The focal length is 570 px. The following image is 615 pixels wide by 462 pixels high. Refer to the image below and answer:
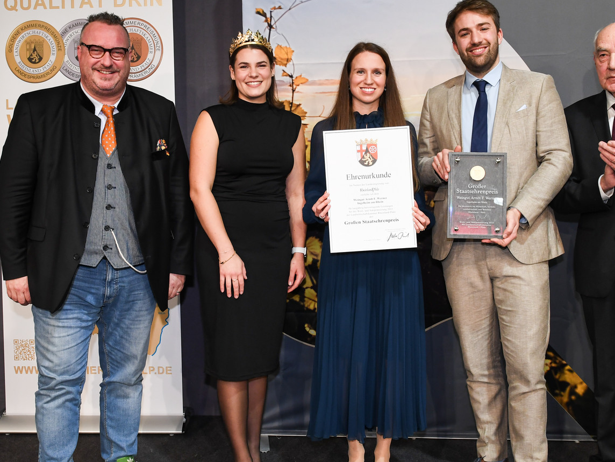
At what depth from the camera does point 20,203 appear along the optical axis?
2.27 m

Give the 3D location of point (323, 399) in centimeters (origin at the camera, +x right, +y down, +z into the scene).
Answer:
(7, 72, 247)

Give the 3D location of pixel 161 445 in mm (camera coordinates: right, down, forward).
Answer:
(-767, 1123, 3057)

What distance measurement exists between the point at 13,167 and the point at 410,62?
1.95 meters

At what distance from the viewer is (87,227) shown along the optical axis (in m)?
2.28

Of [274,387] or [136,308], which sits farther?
[274,387]

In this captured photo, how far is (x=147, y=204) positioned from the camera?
2.36 metres

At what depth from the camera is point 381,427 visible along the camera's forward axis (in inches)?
96.5

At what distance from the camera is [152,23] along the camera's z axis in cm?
308

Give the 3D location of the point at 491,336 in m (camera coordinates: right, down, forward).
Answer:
(0.80, 0.46, 2.50)

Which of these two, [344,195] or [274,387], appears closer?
[344,195]

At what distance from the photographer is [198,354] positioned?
3.44 metres

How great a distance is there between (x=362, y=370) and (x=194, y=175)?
1.07 m

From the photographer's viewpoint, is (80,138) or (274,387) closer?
(80,138)

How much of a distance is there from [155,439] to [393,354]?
1.51 meters

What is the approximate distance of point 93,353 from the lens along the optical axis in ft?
10.7

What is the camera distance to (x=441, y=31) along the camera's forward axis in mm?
2973

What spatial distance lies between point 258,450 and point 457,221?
1339 mm

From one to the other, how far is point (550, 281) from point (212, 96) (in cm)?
214

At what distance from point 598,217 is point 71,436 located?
7.86ft

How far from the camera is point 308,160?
2853 mm
